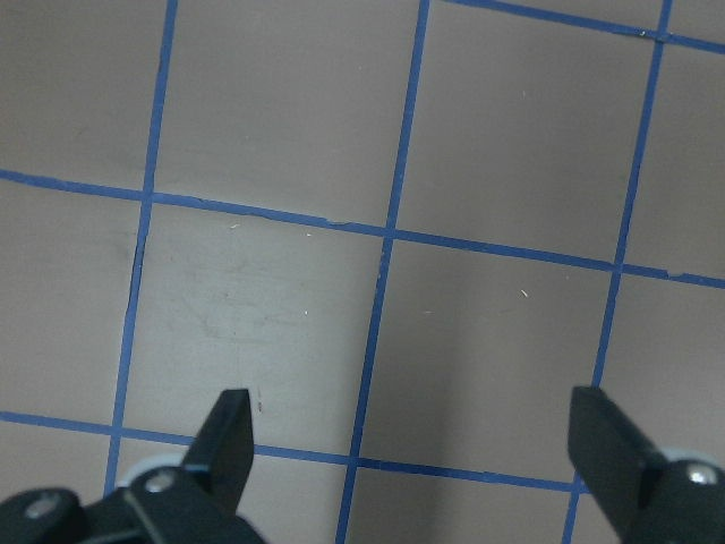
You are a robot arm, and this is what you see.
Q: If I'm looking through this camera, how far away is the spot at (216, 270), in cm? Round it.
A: From the lens, the spot at (216, 270) is about 53 cm away.
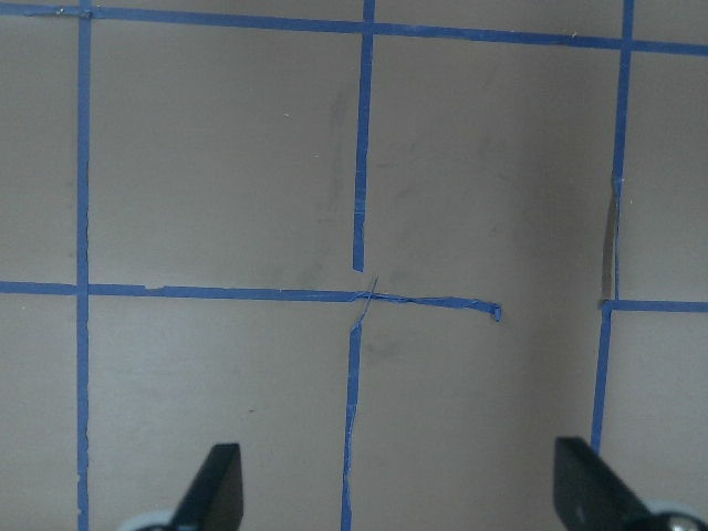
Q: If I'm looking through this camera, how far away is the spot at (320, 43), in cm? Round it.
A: From the lens, the spot at (320, 43) is about 45 cm away.
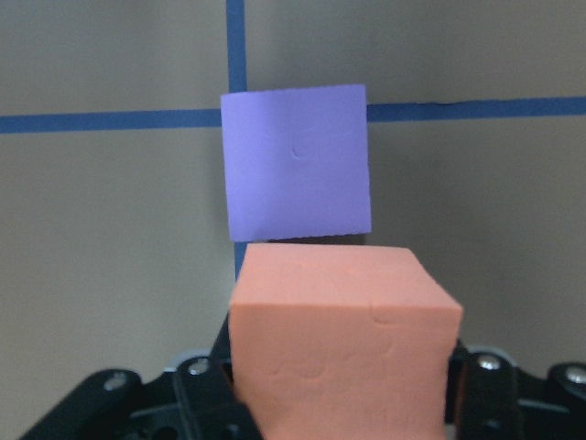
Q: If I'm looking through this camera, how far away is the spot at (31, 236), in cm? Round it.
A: From the lens, the spot at (31, 236) is about 23 cm away.
